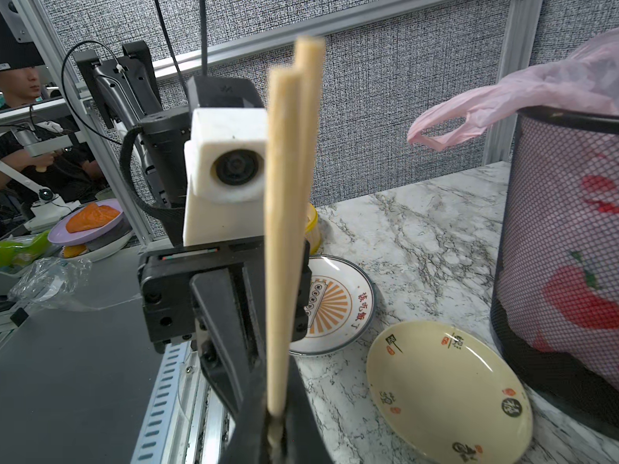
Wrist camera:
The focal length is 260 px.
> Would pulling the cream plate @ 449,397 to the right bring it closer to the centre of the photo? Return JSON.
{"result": "no"}
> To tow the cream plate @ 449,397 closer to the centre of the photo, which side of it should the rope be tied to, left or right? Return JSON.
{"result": "left"}
